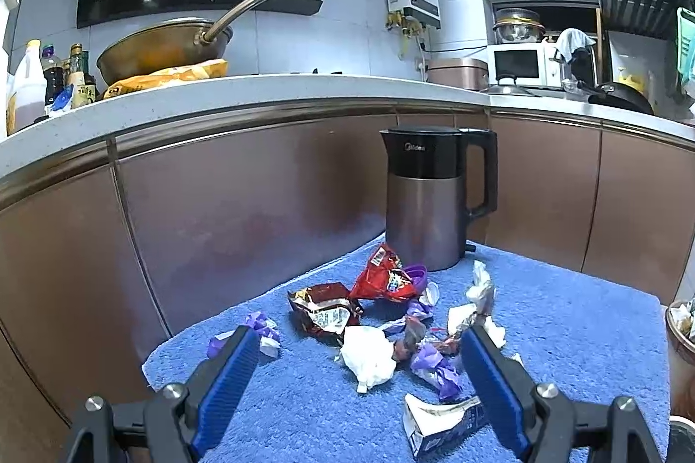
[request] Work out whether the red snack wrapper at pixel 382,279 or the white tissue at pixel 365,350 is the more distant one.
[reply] The red snack wrapper.
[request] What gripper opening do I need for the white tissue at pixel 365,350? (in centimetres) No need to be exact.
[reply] ~5 cm.
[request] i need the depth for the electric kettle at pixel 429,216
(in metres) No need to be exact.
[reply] ~0.49 m.
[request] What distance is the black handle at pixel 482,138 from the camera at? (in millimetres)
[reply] ~457 mm.
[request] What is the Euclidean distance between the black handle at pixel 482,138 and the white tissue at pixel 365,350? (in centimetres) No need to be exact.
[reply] ~38 cm.
